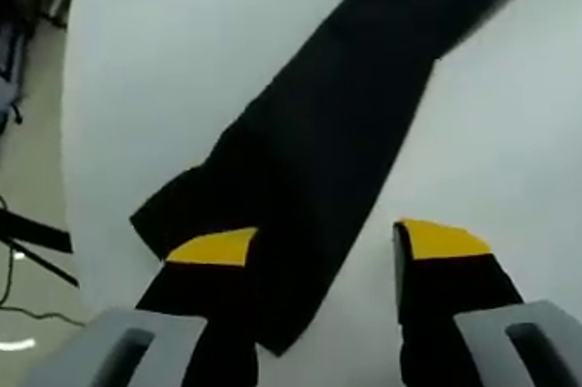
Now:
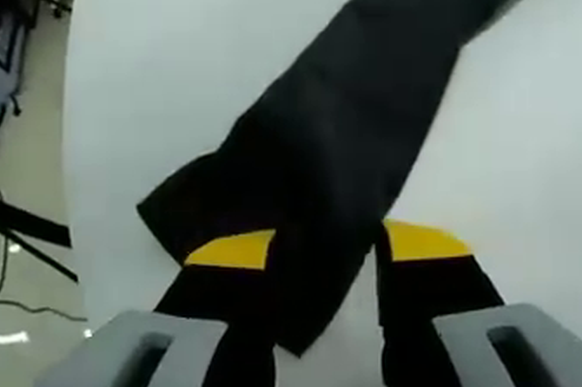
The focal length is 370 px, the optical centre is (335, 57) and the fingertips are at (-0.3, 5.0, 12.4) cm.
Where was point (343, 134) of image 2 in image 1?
[320, 146]
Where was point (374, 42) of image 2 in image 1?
[350, 57]
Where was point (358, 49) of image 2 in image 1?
[335, 65]
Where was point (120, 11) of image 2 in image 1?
[112, 25]
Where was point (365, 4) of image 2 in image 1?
[342, 20]
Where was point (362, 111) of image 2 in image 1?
[339, 123]
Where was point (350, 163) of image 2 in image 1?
[327, 172]
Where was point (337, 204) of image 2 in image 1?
[315, 211]
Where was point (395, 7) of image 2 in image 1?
[373, 22]
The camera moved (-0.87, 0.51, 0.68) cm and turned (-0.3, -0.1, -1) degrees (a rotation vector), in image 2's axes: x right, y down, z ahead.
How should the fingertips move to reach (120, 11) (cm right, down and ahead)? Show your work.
In image 1: (112, 25)
Lens distortion: too large to triangulate
Depth ≈ 23.5 cm
Right of the camera ≈ -15.6 cm
Down from the camera ≈ -3.4 cm
From the fingertips = (right, down, depth) - fingertips = (-15.6, -3.4, 23.5) - (-0.3, 5.0, 12.4) = (-15.3, -8.4, 11.1) cm
Between the fingers? no
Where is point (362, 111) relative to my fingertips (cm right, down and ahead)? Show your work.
In image 1: (339, 123)
Lens distortion: small
With the camera's turn undone = (339, 123) rotated by (0.3, 0.1, 1) degrees = (339, 121)
Shift in x = 339 - 362 = -23 px
Pixels from centre = 339 - 335 = 4 px
Depth = (focal length × move right - pixels from centre × move ahead) / shift = (370 × (-0.87) - 4 × 0.68) / (-23) = (-321.9 - 2.72) / (-23) = -324.62 / (-23) = 14.1 cm
Right of the camera = (x - centre x) × depth / focal length = (362 - 335) × 14.1 / 370 = 1.0 cm
Down from the camera = (y - centre y) × depth / focal length = (111 - 57) × 14.1 / 370 = 2.1 cm
From the fingertips = (right, down, depth) - fingertips = (1.0, 2.1, 14.1) - (-0.3, 5.0, 12.4) = (1.3, -2.9, 1.7) cm
Between the fingers? no
